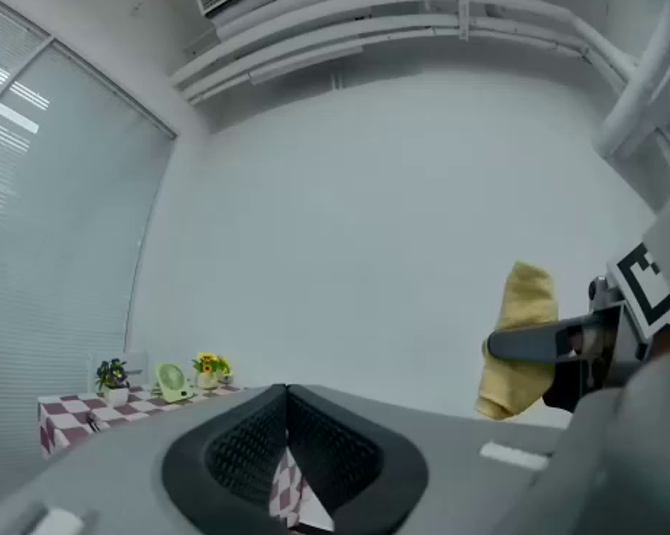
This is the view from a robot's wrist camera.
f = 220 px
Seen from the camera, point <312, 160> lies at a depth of 1.168m.
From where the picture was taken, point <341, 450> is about 0.066m away.
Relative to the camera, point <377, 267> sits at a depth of 0.944m.
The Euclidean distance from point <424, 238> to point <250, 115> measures 1.560m.
